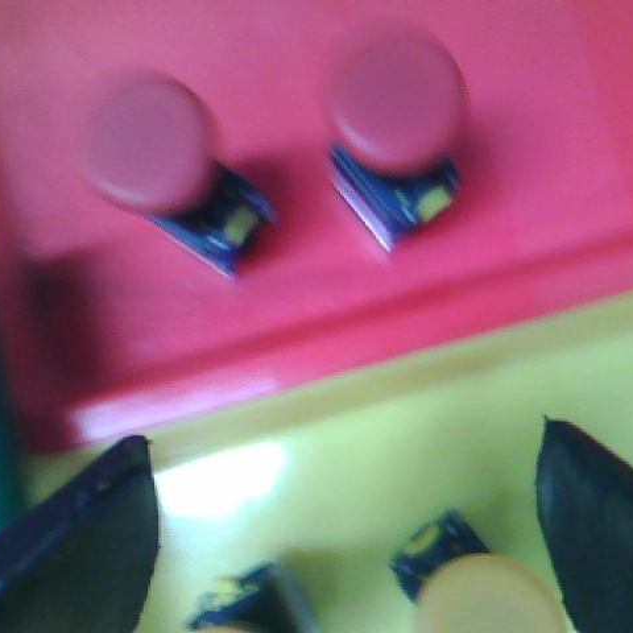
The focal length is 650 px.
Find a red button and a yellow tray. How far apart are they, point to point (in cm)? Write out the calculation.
Red button: pixel (398, 95), depth: about 18.0 cm
Yellow tray: pixel (315, 478), depth: about 24.2 cm
Gap in the image plane: about 12.5 cm
Depth gap = 24.2 - 18.0 = 6.2 cm
Distance = sqrt(gap in the image plane^2 + depth gap^2) = sqrt(12.5^2 + 6.2^2) = 14.0 cm
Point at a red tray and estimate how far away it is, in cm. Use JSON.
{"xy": [612, 164], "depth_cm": 25.9}
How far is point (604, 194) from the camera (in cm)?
25.6
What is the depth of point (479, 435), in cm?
24.2
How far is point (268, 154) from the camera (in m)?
0.263
